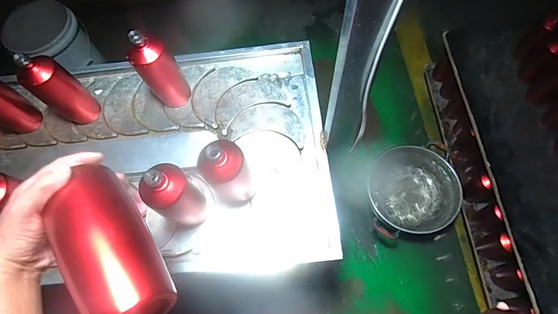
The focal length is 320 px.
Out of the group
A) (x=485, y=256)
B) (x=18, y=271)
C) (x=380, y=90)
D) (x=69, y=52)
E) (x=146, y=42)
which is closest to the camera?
(x=18, y=271)

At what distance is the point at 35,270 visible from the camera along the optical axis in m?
0.332

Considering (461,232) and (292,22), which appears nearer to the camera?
(461,232)

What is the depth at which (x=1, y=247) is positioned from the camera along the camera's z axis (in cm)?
30.8

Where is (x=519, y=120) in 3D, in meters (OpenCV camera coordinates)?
(0.797, -0.120, 1.061)

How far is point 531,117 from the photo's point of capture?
1087 mm

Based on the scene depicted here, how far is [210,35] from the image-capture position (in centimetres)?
186.3

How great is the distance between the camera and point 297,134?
28.92 inches

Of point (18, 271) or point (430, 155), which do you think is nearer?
point (18, 271)

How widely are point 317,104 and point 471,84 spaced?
821mm

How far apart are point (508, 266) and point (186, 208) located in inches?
42.84

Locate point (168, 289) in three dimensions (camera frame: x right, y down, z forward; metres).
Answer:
(-0.106, 0.128, 0.308)

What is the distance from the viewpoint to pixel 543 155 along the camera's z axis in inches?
42.18

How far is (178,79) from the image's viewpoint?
0.740 meters

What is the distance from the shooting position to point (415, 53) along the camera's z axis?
1.677 metres

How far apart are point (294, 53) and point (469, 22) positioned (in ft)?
3.000

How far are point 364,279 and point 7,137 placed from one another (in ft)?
3.983

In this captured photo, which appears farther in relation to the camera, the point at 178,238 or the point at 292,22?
the point at 292,22

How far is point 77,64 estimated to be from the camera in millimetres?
1478

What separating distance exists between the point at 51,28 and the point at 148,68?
108.7 centimetres

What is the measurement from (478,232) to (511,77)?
1.962ft

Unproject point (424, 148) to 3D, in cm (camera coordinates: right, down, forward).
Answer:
(56.9, -3.4, 125.1)

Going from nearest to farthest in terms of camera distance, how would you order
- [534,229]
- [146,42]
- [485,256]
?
[146,42], [534,229], [485,256]
